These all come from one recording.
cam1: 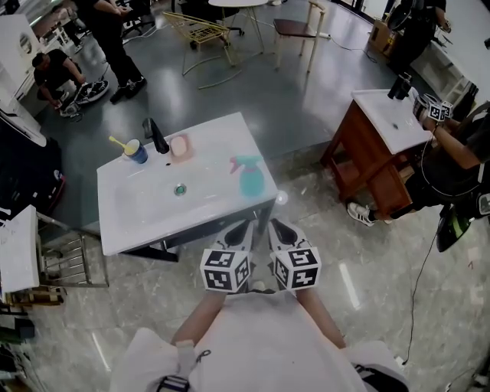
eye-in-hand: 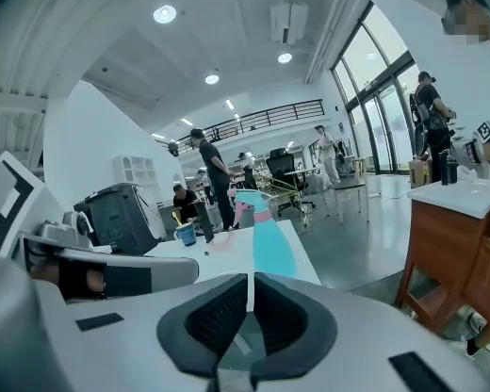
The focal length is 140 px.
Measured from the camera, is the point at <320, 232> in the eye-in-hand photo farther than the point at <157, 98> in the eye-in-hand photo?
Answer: No
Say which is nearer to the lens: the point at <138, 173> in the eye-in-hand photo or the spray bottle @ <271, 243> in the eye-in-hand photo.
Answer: The spray bottle @ <271, 243> in the eye-in-hand photo
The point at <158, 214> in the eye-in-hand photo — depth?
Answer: 2.65 m
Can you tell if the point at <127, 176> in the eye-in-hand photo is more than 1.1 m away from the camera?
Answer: Yes
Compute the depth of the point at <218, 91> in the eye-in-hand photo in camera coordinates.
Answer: 4.85 m
